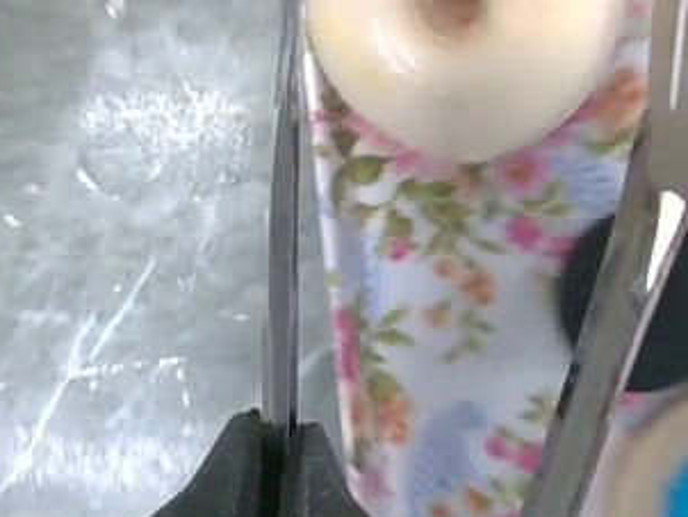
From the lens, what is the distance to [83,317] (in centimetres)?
23.4

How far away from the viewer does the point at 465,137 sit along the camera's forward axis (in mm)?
210

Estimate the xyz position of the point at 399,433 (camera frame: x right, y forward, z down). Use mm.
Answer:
(15, 239, 48)

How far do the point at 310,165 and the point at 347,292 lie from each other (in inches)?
1.33

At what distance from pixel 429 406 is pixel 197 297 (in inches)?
2.69

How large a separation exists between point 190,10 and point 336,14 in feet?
0.14

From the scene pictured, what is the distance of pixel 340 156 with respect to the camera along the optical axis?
0.23 metres

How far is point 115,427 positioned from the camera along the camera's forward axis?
238mm

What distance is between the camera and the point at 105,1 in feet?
0.74

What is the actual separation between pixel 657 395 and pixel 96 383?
0.492 feet

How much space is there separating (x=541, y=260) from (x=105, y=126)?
117 mm

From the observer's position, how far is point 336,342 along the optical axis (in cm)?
23.6

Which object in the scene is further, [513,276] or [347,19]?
[513,276]

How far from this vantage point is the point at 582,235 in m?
0.23

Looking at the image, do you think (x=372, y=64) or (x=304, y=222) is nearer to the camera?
(x=372, y=64)

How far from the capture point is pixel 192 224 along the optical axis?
23.3 cm

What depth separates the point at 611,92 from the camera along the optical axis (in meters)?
0.23

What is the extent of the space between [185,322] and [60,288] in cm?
3.4

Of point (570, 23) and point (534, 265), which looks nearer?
point (570, 23)

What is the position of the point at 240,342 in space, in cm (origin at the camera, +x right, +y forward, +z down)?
(-2.8, 23.7, 2.3)

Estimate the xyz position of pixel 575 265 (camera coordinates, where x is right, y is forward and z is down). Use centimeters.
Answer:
(6.0, 23.3, 0.2)
